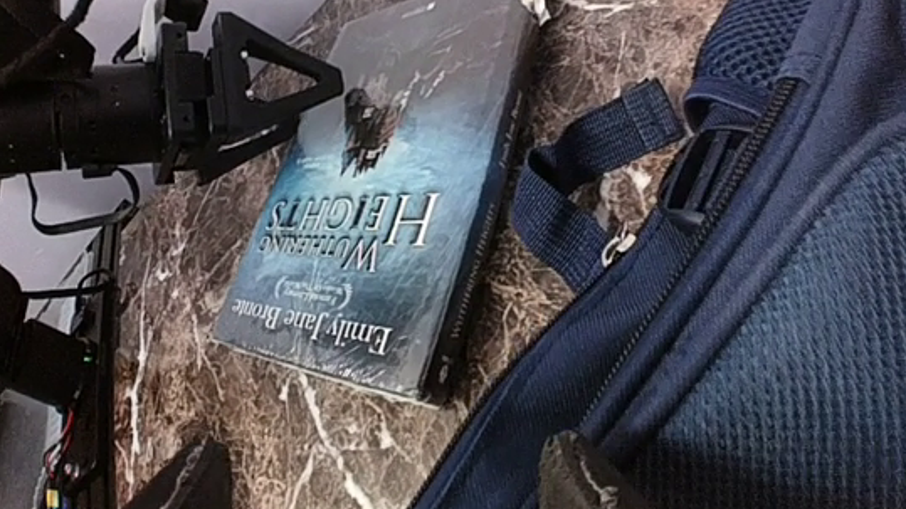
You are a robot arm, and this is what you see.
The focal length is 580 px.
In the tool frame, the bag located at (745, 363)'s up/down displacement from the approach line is 32 millimeters up.
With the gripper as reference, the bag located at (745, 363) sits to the right.
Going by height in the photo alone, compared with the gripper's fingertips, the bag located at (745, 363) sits higher.
